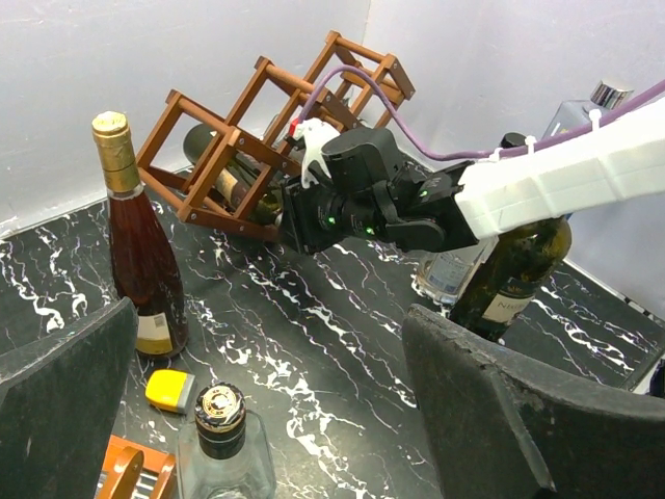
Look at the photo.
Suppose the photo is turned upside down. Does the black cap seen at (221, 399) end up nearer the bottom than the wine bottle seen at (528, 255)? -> No.
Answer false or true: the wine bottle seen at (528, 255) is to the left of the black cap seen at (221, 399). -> False.
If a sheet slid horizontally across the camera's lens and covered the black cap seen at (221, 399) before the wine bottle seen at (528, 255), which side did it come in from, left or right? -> Left.
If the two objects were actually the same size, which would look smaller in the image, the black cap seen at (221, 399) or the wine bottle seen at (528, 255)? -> The wine bottle.
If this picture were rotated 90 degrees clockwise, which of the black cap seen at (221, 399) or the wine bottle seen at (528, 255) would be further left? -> The black cap.
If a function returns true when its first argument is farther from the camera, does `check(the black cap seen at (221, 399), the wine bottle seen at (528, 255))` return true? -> No.
